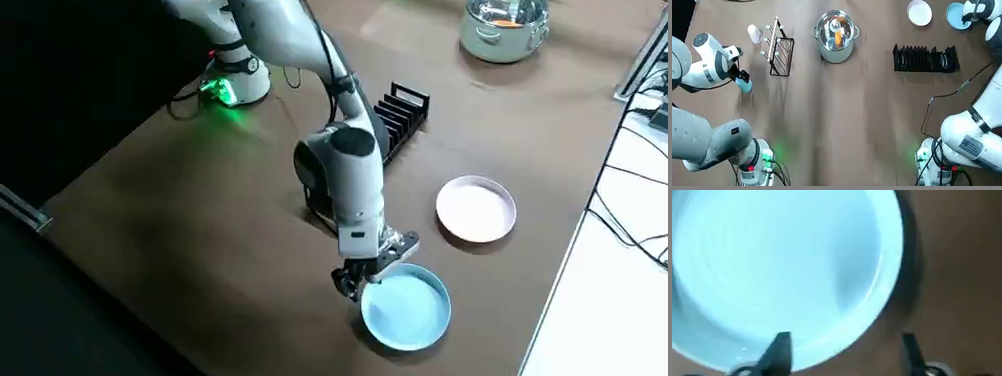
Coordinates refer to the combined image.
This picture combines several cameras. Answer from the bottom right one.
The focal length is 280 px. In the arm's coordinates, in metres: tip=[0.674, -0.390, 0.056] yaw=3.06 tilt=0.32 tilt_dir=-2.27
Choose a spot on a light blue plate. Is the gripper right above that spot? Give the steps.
Light blue plate: pixel (770, 237)
Where the gripper would land: (840, 331)
Offset right in the image ≈ -0.050 m
Offset up in the image ≈ 0.065 m
Image right, in the arm's axes = (cos(yaw), sin(yaw)) = (cos(3.06), sin(3.06)) = (-0.997, 0.082)
Image up, in the arm's axes = (-sin(yaw), cos(yaw)) = (-0.082, -0.997)
Move = offset right × image right + offset up × image up = -0.050 × (-0.997, 0.082) + 0.065 × (-0.082, -0.997) = (0.045, -0.069) m
Goal = tip + move = (0.674, -0.390) + (0.045, -0.069) = (0.719, -0.459) m
Distance to move = √(0.045² + (-0.069)²) = 0.082 m
Lined up (within 0.02 m)? 0.082 ≥ 0.02, so no
